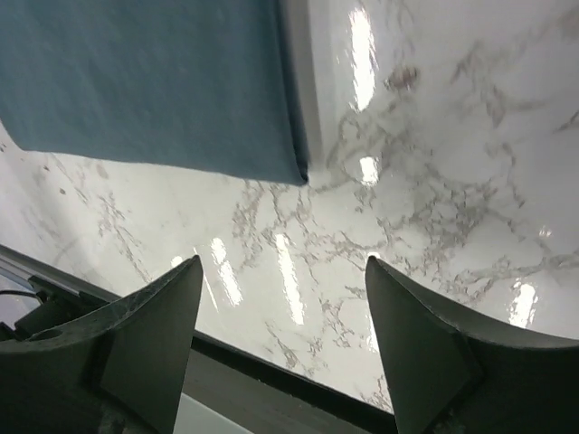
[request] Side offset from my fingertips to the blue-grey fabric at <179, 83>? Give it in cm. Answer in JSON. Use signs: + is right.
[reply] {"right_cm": -4.6}
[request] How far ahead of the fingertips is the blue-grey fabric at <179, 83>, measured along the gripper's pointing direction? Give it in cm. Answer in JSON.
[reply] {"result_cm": 6.8}
